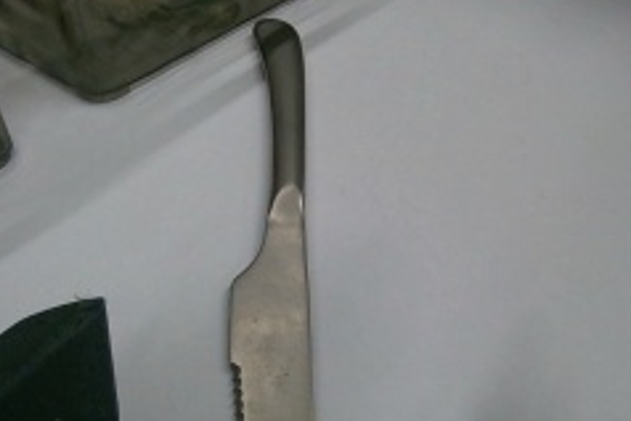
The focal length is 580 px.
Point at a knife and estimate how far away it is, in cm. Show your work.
Position in the image: (269, 305)
Opposite edges: (232, 310), (309, 307)
Size in pixels = sqrt((309 - 232)^2 + (310 - 307)^2) = 77 px
True size: about 2.0 cm
Distance = focal length * true size / size in pixels = 580 * 2.0 / 77 = 15.1 cm
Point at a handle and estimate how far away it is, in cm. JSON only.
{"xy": [277, 38], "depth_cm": 23.4}
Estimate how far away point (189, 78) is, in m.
0.22
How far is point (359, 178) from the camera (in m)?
0.19
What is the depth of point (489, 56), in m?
0.26
